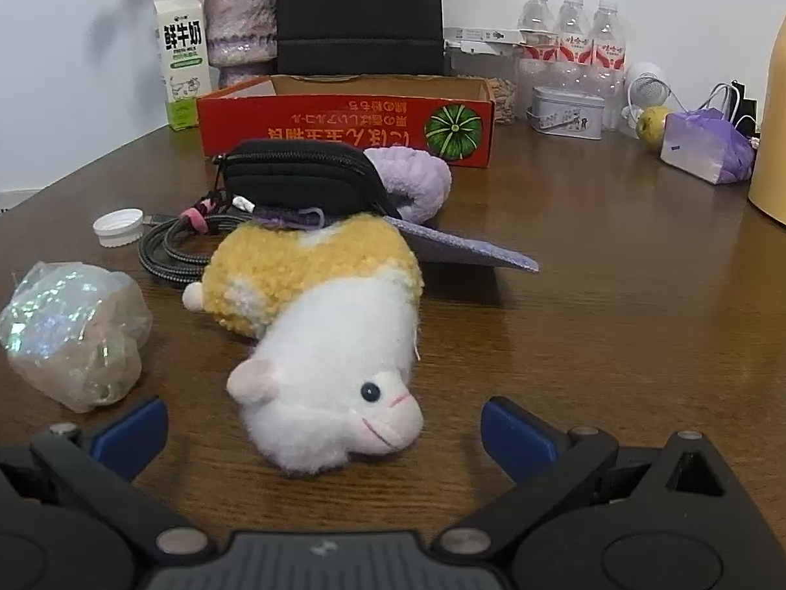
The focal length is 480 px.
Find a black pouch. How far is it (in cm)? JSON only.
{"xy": [294, 176], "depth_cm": 20.0}
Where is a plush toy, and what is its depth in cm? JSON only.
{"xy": [330, 299], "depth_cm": 17.5}
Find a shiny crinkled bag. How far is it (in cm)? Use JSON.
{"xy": [74, 326], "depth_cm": 16.9}
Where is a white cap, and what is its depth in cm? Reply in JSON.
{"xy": [121, 226], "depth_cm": 33.3}
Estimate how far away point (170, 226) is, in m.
0.326
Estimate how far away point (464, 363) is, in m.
0.211
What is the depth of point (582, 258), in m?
0.294
